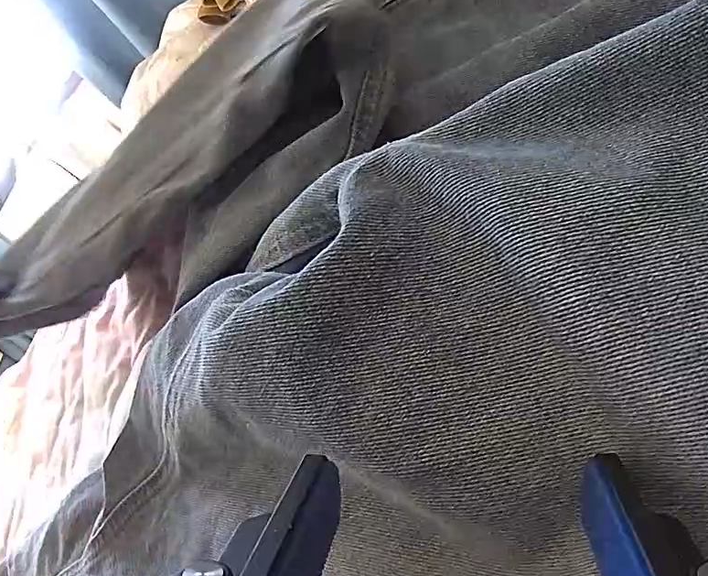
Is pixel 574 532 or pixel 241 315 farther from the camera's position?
pixel 241 315

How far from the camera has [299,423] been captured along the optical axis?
0.15 metres

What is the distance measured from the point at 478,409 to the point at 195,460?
0.13 metres

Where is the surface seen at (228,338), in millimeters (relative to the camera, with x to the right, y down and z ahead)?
(-39, 15, 169)

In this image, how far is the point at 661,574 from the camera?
6.7 centimetres

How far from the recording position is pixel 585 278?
0.12m

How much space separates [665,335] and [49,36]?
1592 millimetres

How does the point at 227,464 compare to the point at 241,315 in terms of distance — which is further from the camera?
the point at 227,464

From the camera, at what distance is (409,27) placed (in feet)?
1.01

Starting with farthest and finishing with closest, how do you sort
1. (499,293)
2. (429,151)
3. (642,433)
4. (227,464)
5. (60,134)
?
(60,134)
(227,464)
(429,151)
(499,293)
(642,433)

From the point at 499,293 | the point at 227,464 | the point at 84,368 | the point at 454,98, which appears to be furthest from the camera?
the point at 84,368

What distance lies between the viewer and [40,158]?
1242 mm

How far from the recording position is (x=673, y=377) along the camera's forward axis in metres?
0.10

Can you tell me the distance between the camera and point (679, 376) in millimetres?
101

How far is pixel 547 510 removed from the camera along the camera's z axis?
0.12 meters

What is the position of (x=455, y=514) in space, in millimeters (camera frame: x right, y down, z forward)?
(24, 57, 132)

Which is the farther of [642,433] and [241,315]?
[241,315]

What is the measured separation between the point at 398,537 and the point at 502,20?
0.24m

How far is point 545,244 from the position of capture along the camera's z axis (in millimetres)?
128

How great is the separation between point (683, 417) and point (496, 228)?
0.213 feet

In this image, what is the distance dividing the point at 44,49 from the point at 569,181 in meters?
1.67

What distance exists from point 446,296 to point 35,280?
279mm

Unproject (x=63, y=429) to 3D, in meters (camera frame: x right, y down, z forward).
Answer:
(-0.264, 0.118, 0.441)
